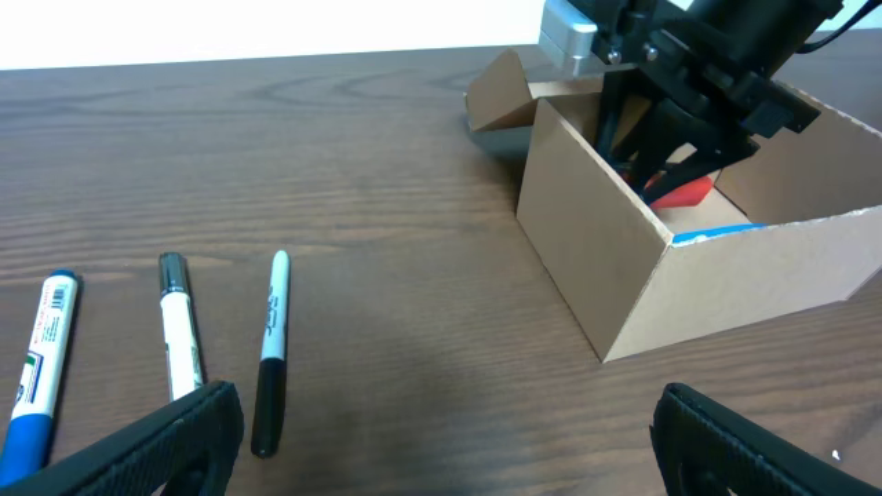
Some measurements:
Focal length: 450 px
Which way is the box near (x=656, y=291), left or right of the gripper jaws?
right
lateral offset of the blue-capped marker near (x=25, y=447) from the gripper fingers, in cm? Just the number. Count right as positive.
-19.0
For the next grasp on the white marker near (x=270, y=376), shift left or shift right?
left
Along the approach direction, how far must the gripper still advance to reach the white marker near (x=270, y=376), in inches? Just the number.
4.4
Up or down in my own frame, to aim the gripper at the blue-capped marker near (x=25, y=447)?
down
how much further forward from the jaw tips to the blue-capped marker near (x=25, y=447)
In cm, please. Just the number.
7.1
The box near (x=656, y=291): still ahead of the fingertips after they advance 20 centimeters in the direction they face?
no
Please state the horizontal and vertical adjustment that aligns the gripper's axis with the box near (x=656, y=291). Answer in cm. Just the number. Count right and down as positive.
10.6, 4.4
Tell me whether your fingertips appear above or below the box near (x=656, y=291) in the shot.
below
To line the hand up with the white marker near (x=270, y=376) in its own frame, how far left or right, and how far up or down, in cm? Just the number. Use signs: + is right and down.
-9.1, 9.2
